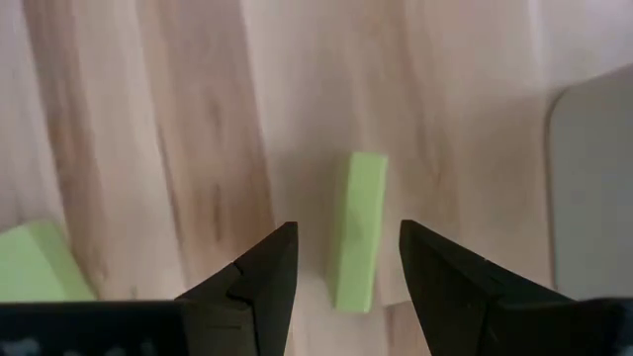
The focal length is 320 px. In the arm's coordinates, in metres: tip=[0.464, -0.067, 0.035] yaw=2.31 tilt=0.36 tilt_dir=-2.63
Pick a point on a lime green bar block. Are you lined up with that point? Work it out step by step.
Lime green bar block: pixel (358, 229)
Spot straight below the gripper: (347, 228)
Offset right in the image: about 0.004 m
Offset up in the image: about -0.001 m
Image right, in the arm's axes = (cos(yaw), sin(yaw)) = (cos(2.31), sin(2.31)) = (-0.674, 0.739)
Image up, in the arm's axes = (-sin(yaw), cos(yaw)) = (-0.739, -0.674)
Move = offset right * image right + offset up * image up = 0.004 * (-0.674, 0.739) + (-0.001) * (-0.739, -0.674) = (-0.002, 0.004) m
Goal = tip + move = (0.464, -0.067) + (-0.002, 0.004) = (0.462, -0.063) m
Length of the move = sqrt((-0.002)^2 + 0.004^2) = 0.004 m
Lined up (within 0.02 m)? 0.004 < 0.02, so yes
